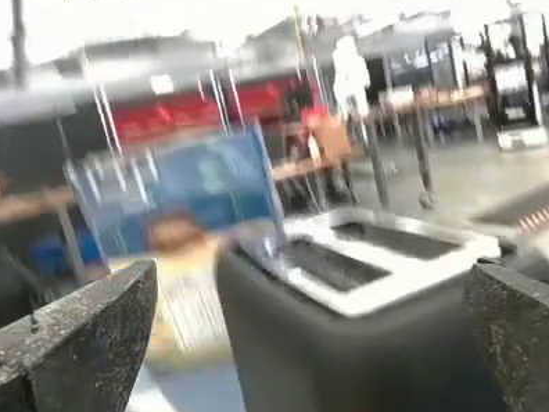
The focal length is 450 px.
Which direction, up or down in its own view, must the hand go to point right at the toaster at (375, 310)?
Down.
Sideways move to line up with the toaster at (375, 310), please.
Right: 3.4 cm.
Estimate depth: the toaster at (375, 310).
Roughly 18.2 cm.
